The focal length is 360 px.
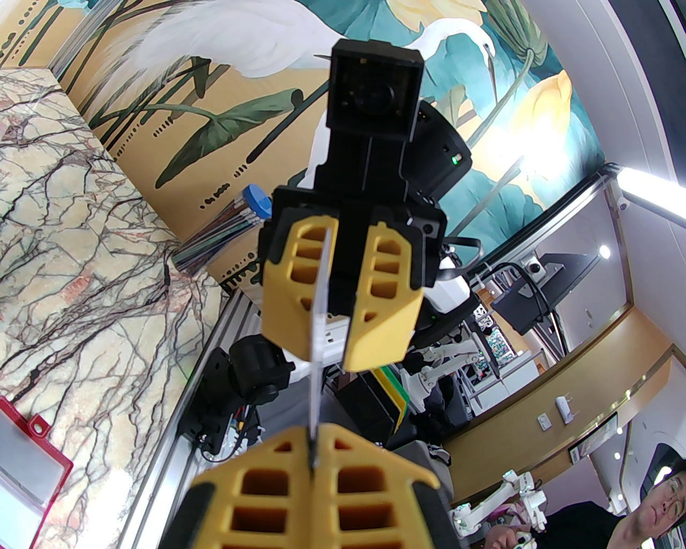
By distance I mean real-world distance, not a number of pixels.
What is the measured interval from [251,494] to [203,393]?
0.46m

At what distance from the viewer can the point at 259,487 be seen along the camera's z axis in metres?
0.07

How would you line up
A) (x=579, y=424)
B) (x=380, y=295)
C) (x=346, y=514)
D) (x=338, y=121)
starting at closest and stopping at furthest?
(x=346, y=514) < (x=380, y=295) < (x=338, y=121) < (x=579, y=424)

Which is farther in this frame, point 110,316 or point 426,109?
point 110,316

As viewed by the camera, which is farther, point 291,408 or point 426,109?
point 291,408

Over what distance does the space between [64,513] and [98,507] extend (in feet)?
0.15

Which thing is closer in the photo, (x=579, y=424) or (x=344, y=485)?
(x=344, y=485)

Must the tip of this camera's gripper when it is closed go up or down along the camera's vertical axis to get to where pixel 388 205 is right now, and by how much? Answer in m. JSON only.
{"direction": "up", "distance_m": 0.077}

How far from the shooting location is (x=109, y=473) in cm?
28.6

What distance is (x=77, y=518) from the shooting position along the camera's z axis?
0.702 ft

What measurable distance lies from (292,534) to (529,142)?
819mm

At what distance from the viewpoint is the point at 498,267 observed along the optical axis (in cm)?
66.9

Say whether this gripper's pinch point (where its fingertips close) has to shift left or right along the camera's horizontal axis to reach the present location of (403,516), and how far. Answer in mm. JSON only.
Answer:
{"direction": "right", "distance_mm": 22}

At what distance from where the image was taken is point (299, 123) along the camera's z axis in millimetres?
656

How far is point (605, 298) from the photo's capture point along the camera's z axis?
3.39m

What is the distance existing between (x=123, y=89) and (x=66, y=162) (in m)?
0.24

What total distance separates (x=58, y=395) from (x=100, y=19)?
0.78 meters

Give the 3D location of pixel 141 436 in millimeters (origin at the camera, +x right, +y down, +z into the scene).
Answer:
(-205, 209, 358)

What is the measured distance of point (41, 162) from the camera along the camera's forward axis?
437 mm

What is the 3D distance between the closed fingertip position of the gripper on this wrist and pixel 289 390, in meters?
0.66

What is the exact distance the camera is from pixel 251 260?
2.508ft

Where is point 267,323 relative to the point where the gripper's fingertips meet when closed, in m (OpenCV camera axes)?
(-0.012, -0.022, 0.050)

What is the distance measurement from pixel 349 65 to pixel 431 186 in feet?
0.43

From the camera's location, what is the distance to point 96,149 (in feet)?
1.94

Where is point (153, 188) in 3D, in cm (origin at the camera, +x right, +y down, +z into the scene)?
(-34.1, -16.2, 70.9)

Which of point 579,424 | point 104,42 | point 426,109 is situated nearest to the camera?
point 426,109

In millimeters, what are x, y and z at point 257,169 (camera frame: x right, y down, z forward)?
(-106, -187, 693)
